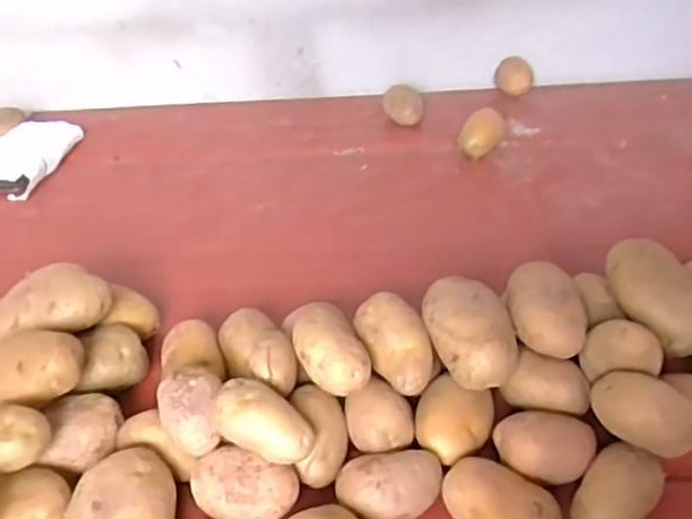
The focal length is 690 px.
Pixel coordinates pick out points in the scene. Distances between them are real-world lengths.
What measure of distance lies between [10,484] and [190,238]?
1.176 feet

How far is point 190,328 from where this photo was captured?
0.546m

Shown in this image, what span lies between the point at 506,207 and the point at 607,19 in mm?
357

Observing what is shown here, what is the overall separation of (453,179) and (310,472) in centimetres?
43.7

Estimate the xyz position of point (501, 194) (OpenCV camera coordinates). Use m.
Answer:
(0.172, -0.071, 0.764)

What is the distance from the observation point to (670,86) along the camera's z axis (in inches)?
37.11

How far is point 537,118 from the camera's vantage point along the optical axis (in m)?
0.899

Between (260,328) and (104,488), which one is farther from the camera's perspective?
(260,328)

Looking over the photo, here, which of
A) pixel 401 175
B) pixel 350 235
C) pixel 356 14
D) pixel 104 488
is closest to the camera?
pixel 104 488

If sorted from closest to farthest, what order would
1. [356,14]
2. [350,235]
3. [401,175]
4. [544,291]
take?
[544,291] < [350,235] < [401,175] < [356,14]

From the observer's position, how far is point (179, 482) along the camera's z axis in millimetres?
473

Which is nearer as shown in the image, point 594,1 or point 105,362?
point 105,362

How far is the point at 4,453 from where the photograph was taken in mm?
440

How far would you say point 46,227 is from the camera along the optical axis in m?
0.789

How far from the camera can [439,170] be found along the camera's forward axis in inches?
32.40

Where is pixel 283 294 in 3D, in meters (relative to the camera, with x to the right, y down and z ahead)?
(-0.057, 0.032, 0.635)

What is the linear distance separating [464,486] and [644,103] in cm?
68.0

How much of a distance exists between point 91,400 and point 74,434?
2.7 centimetres

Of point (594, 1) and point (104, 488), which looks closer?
point (104, 488)

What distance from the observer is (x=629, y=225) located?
0.655m

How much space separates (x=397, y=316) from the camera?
19.50 inches

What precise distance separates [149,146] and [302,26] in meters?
0.259

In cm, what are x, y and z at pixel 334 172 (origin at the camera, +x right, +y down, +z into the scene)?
(-1.4, -10.5, 83.7)
